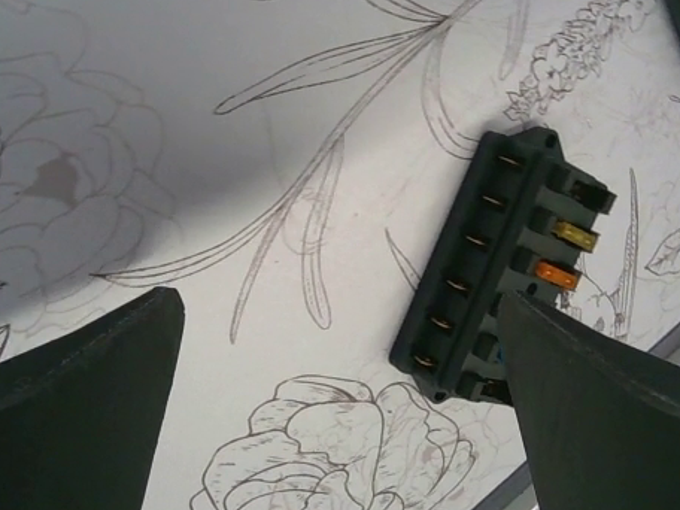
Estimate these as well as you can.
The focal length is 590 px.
To line up with the fuse box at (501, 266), the gripper must shift right.
From the viewpoint of this photo, the fuse box is 7.9 inches away.
